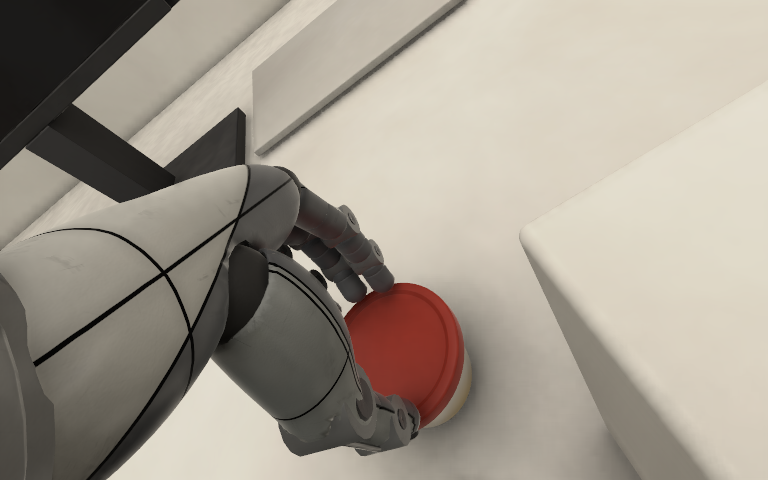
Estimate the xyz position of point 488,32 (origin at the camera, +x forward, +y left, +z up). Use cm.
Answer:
(39.9, -11.7, 23.1)

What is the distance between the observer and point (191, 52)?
1038 mm

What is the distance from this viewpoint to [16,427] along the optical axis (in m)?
0.040

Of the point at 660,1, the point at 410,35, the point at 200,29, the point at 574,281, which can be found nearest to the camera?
the point at 574,281

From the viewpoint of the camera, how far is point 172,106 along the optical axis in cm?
107.8

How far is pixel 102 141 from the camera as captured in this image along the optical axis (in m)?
0.527

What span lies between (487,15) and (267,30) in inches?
29.96

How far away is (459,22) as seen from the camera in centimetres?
44.5

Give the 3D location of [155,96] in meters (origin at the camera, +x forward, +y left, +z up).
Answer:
(1.089, 0.695, 0.437)

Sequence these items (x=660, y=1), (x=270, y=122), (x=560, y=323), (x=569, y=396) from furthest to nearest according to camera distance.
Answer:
(x=270, y=122), (x=660, y=1), (x=569, y=396), (x=560, y=323)

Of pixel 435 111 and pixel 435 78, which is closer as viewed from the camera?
pixel 435 111

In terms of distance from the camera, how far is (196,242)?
0.072 metres

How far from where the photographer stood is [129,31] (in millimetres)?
421

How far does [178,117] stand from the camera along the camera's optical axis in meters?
0.960

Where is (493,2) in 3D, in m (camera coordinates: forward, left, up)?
(0.429, -0.131, 0.284)

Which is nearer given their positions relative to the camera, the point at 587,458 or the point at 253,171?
the point at 253,171

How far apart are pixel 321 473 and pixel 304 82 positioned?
53.3 centimetres

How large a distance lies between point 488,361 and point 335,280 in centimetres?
10.2

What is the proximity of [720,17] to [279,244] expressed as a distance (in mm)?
345

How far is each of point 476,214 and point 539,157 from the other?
0.064 metres

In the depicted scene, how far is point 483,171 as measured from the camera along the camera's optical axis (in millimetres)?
293

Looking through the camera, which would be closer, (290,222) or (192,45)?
(290,222)

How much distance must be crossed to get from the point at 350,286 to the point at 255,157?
16.29 inches
